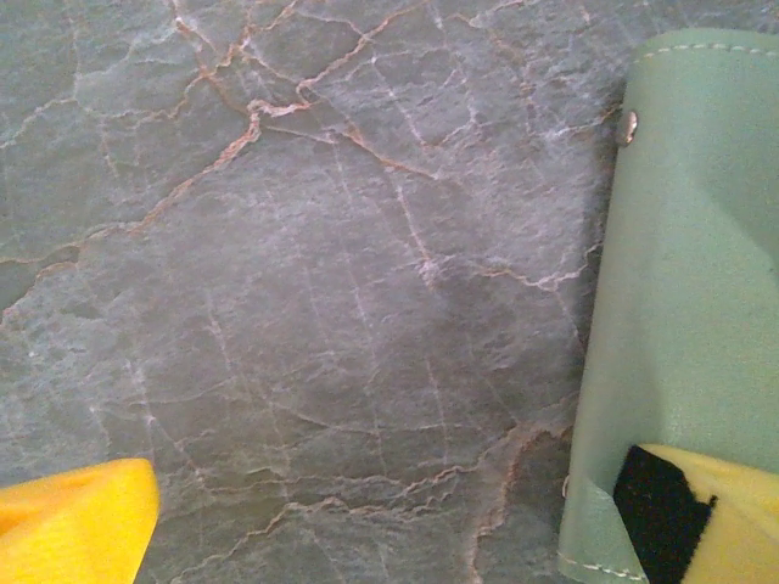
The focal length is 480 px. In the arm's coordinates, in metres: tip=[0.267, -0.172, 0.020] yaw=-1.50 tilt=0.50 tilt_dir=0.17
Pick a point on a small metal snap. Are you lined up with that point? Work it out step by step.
Small metal snap: pixel (628, 125)
Where the gripper would land: (393, 452)
Gap right in the image ≈ 0.047 m
Gap up in the image ≈ 0.065 m
Image right, in the arm's axes = (cos(yaw), sin(yaw)) = (cos(-1.50), sin(-1.50)) = (0.071, -0.997)
Image up, in the arm's axes = (-sin(yaw), cos(yaw)) = (0.997, 0.071)
Move = gap right × image right + gap up × image up = 0.047 × (0.071, -0.997) + 0.065 × (0.997, 0.071) = (0.068, -0.042) m
New position = tip + move = (0.267, -0.172) + (0.068, -0.042) = (0.335, -0.214) m
Length of the move = √(0.068² + (-0.042)²) = 0.080 m
Lined up (within 0.02 m)? 0.080 ≥ 0.02, so no
